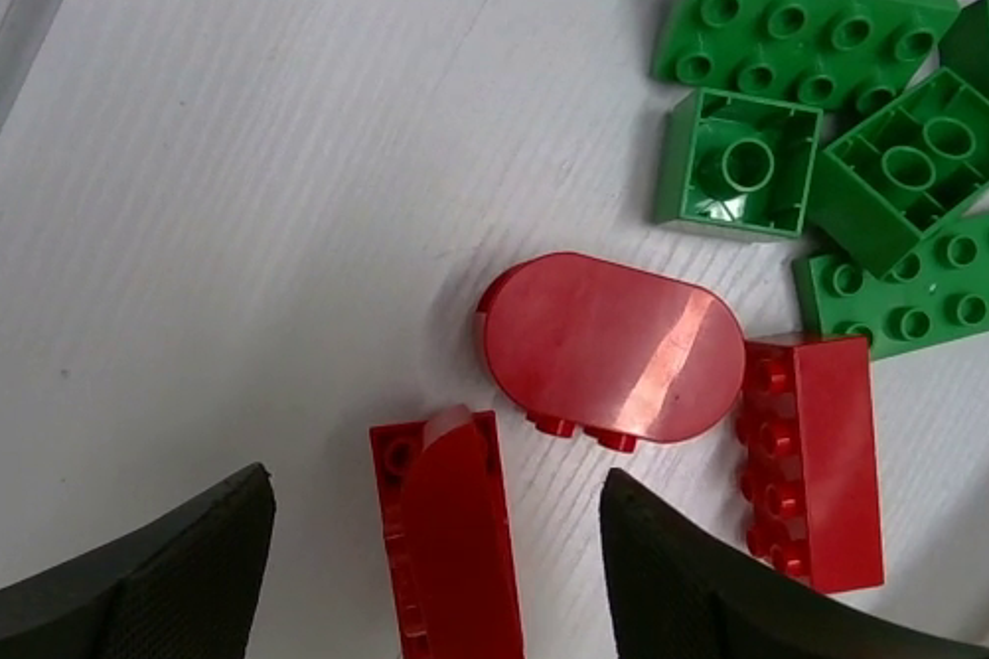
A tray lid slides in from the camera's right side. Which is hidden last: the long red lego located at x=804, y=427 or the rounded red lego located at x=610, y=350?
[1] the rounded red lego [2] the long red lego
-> 1
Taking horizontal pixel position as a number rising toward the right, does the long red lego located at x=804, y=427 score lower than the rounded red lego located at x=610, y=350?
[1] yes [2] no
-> 2
